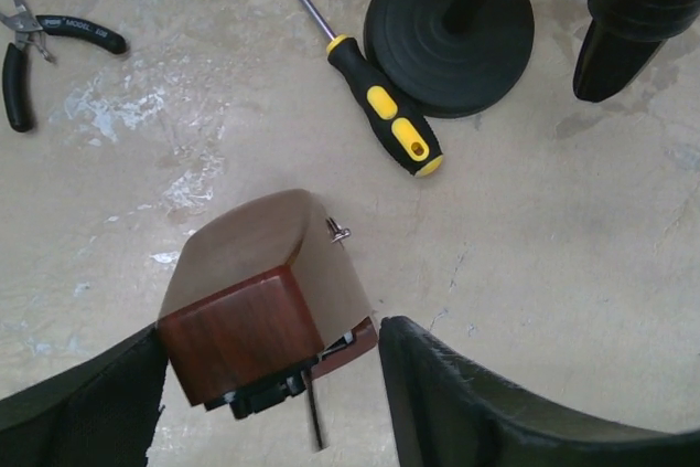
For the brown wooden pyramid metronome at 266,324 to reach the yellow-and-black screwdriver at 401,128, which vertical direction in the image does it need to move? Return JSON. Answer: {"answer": "up"}
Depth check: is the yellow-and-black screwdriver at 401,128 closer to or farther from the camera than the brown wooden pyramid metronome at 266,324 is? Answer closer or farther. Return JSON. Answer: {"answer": "farther"}
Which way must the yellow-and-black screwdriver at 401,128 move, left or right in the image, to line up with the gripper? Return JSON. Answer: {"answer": "left"}
